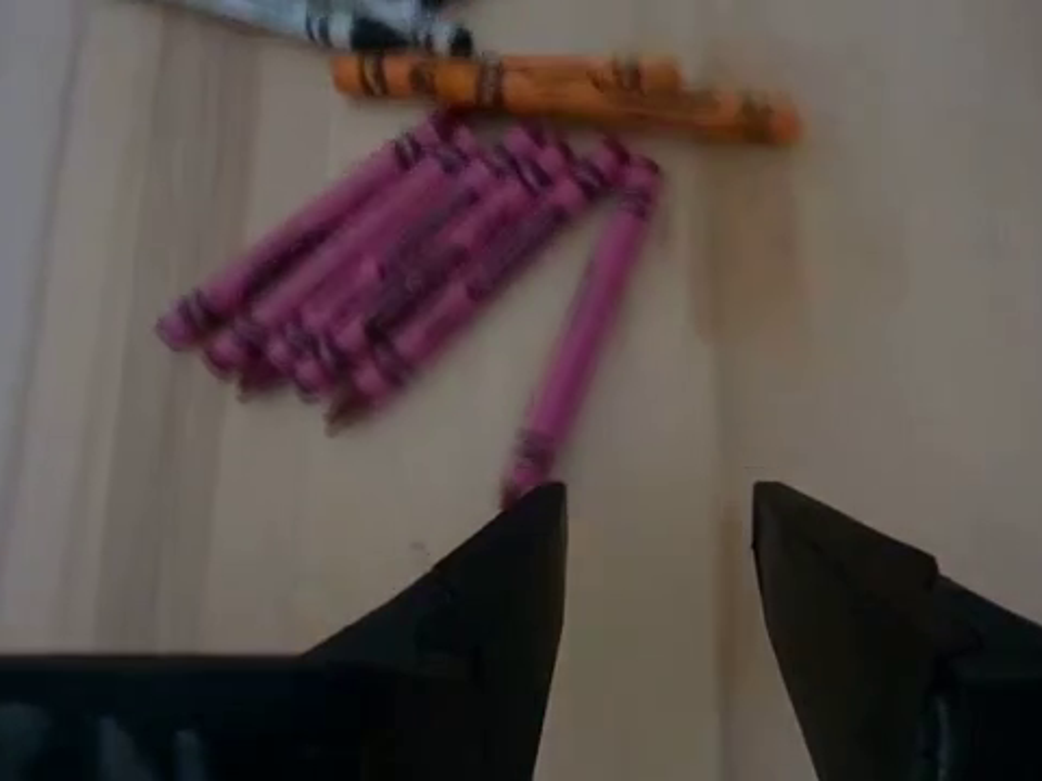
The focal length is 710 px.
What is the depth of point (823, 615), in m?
0.08
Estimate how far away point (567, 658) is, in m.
0.15
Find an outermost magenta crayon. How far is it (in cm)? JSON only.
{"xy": [402, 354], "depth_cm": 15.8}
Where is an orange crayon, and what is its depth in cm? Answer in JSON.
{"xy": [465, 83], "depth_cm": 16.2}
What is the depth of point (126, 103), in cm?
17.8
